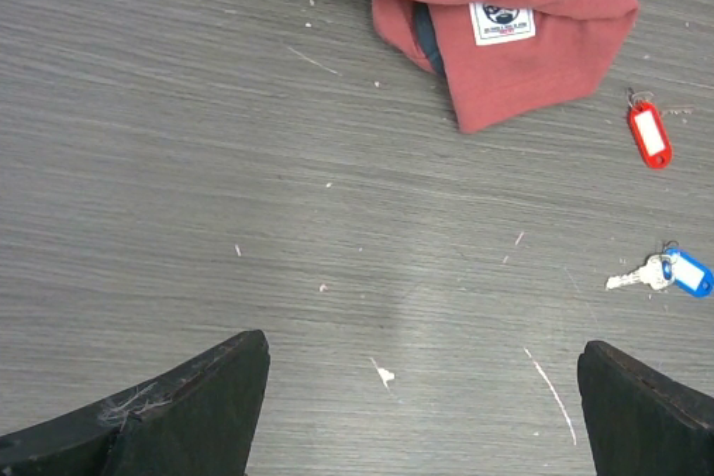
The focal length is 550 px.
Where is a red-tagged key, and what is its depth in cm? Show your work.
Pixel: (644, 117)
Opposite edges: (634, 93), (662, 168)
Size in pixels = √((662 - 634)² + (168 - 93)²) = 80 px
Actual size ≈ 5.7 cm
Depth = focal length · actual size / size in pixels = 550 · 5.7 / 80 = 39.2 cm
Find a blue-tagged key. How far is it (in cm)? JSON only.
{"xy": [690, 273], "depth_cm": 39.8}
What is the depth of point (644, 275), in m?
0.393
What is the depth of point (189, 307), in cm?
33.6
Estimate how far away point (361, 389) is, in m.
0.357
